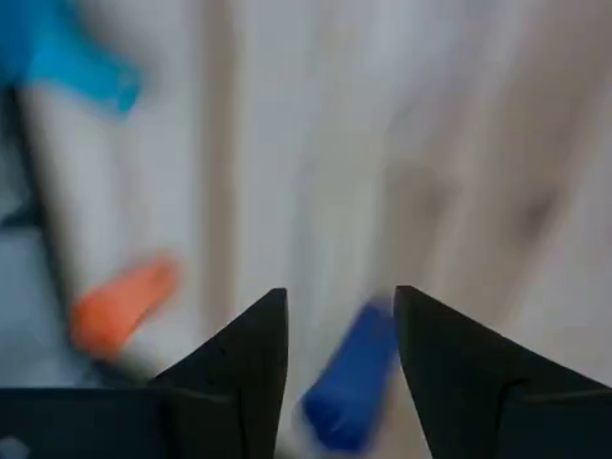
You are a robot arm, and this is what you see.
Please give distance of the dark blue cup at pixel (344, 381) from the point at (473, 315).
90 millimetres.

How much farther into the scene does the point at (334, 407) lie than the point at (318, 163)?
37 millimetres.

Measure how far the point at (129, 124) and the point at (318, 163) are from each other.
152 millimetres.

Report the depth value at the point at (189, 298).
336 millimetres.

